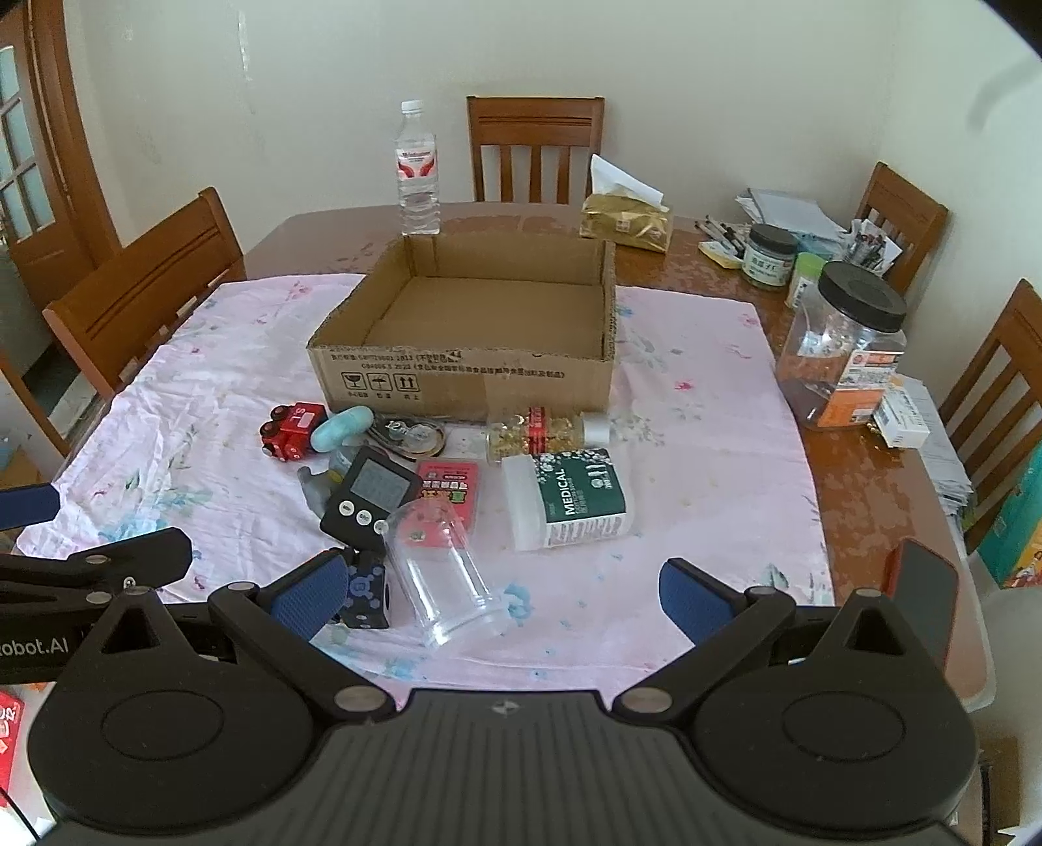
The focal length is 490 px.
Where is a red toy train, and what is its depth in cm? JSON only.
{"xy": [287, 433], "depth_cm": 38.0}
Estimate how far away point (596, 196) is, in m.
0.65
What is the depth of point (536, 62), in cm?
103.1
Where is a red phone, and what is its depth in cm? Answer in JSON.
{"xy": [913, 565], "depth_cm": 28.2}
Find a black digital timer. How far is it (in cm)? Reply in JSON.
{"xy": [374, 486], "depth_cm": 33.1}
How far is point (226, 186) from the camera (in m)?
1.35
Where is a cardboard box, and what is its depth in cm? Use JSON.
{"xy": [468, 324], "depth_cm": 49.2}
